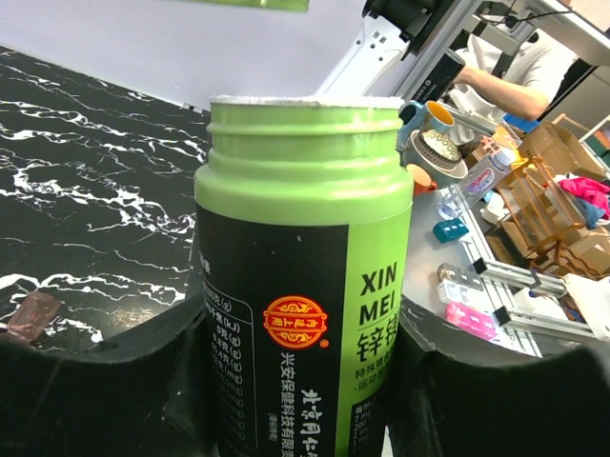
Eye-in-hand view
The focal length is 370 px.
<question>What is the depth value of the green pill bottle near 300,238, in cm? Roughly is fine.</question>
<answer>Around 7 cm</answer>
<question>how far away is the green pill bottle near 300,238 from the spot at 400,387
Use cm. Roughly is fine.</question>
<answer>Around 5 cm</answer>
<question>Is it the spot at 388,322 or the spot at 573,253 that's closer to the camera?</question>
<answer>The spot at 388,322</answer>
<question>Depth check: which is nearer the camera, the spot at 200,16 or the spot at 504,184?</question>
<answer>The spot at 200,16</answer>
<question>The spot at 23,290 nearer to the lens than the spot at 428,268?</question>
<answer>Yes</answer>
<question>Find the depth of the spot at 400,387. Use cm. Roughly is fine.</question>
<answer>Around 9 cm</answer>
